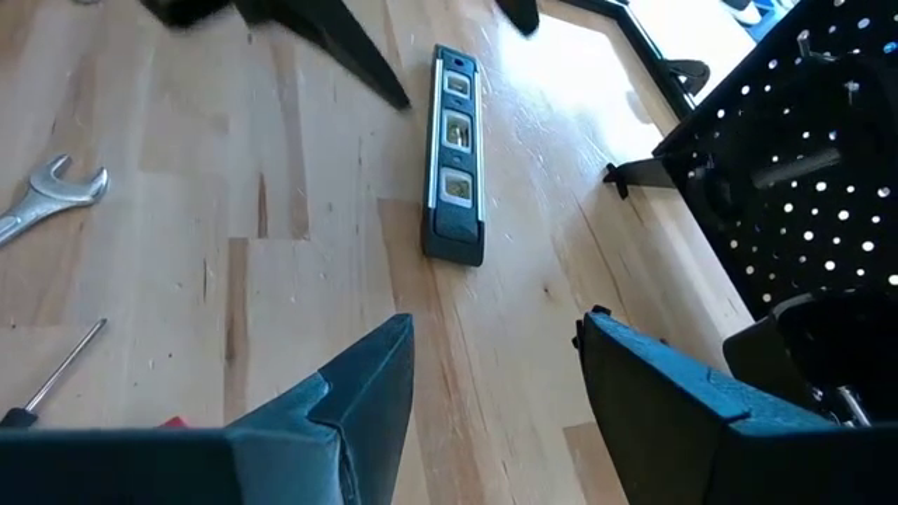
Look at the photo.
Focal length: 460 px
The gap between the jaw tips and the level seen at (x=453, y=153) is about 0.238m.
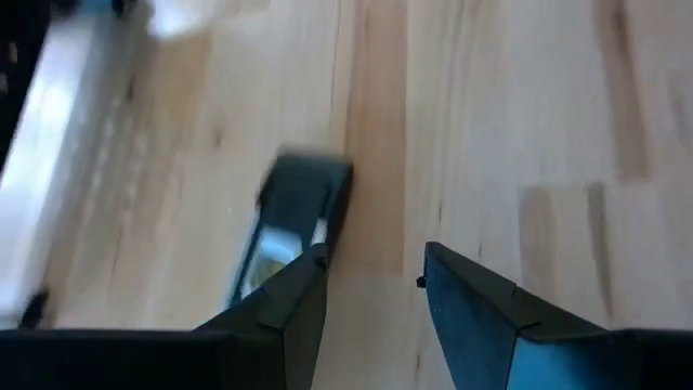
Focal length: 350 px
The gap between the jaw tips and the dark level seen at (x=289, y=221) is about 0.056m.
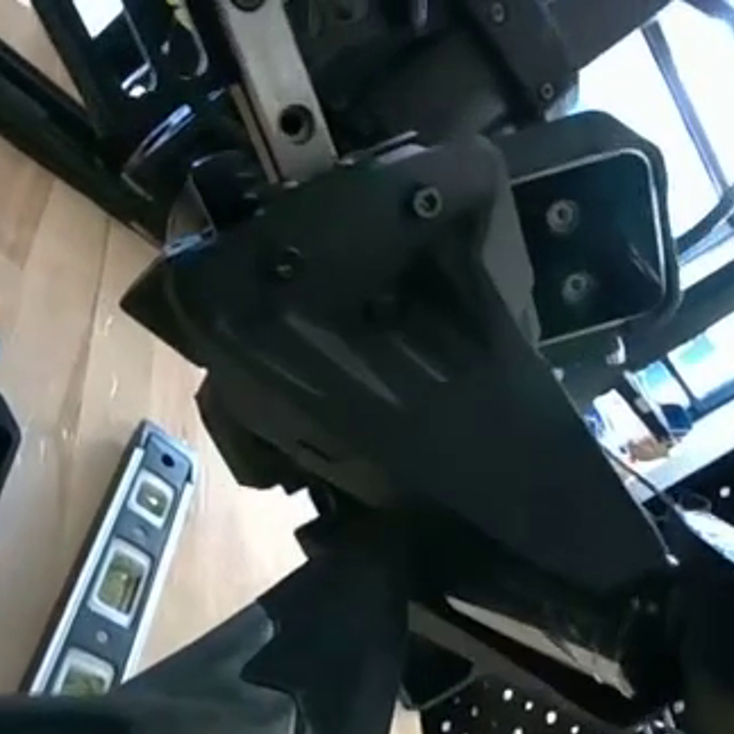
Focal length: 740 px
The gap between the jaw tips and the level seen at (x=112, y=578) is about 0.305m.
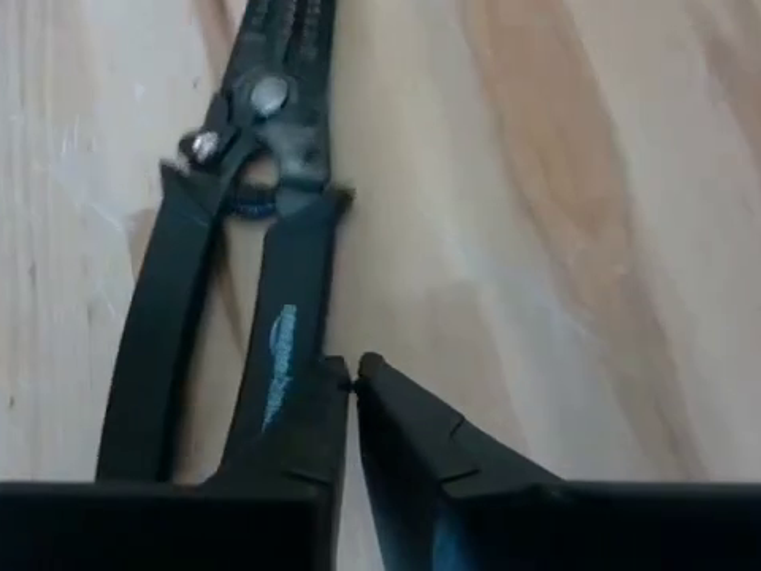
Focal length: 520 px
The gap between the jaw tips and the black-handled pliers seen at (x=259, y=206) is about 0.055m.
